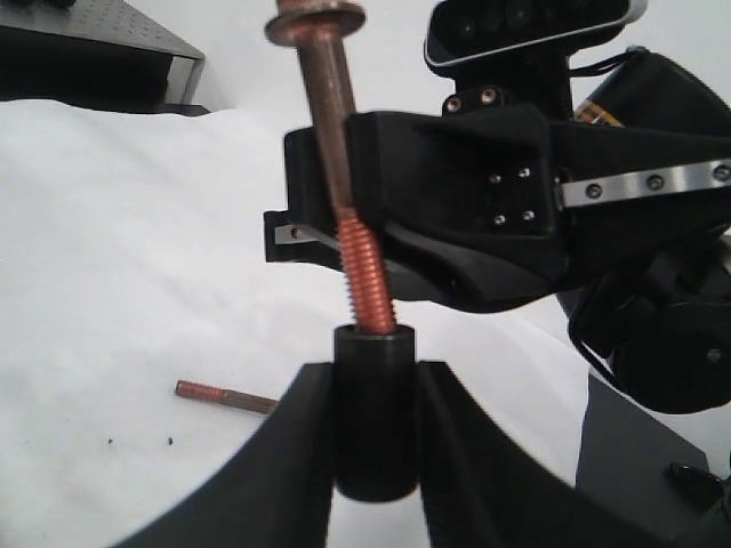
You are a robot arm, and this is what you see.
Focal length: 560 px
From where this photo was taken, how far away is point [684, 467]? Reply in plain English.
=> Point [684, 467] sits 553 millimeters from the camera.
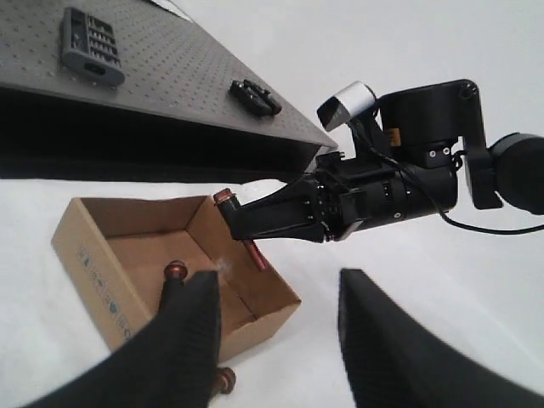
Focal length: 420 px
From where this photo was taken, how far away is point [385, 393]? Reply in plain English.
=> Point [385, 393] sits 76 millimeters from the camera.
